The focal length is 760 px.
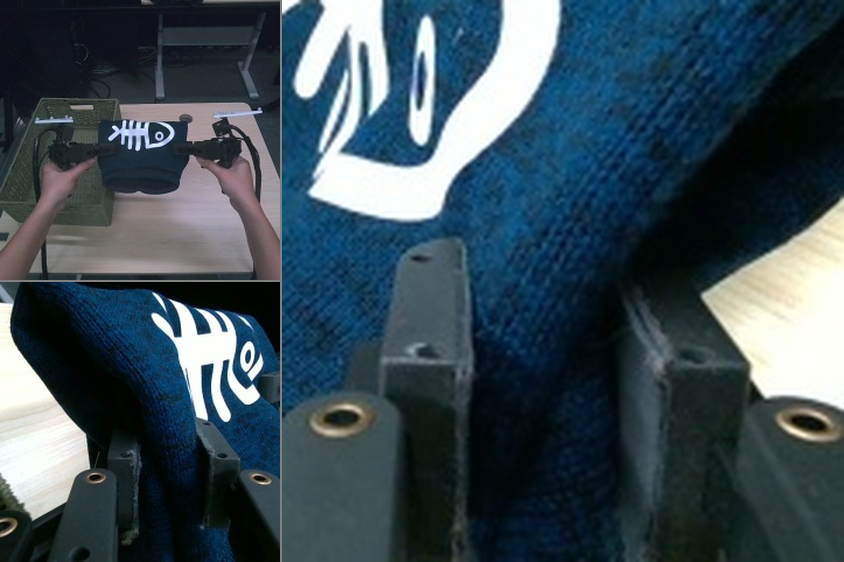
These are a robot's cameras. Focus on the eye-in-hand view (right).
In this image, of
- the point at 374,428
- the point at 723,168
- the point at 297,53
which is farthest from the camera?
the point at 297,53

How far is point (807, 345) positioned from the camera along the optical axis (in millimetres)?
333

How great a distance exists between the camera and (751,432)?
0.074 m

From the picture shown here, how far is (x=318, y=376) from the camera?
5.24 inches

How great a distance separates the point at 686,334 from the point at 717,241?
0.033 meters

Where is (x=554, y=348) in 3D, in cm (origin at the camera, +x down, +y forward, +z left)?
(0.8, 9.1, 0.1)

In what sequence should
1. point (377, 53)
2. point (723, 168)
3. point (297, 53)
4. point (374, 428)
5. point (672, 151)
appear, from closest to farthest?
point (374, 428) < point (672, 151) < point (723, 168) < point (377, 53) < point (297, 53)

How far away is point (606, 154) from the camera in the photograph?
3.48 inches

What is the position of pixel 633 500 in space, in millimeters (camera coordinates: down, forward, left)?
(25, 88, -8)

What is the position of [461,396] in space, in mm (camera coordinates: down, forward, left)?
(11, 74, 10)

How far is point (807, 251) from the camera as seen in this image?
360 millimetres

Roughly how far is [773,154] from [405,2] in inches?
3.53

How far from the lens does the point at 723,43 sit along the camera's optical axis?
8.2cm

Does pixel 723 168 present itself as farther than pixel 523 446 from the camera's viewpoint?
Yes

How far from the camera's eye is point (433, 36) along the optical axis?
0.480 ft

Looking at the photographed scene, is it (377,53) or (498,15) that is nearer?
(498,15)

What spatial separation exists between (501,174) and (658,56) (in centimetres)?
3.0

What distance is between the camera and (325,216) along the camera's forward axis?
0.499 feet

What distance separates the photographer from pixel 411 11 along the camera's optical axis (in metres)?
0.156

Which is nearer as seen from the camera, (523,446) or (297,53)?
(523,446)

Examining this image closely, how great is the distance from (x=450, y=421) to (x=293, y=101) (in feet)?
0.478

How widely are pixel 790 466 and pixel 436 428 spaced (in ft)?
0.105
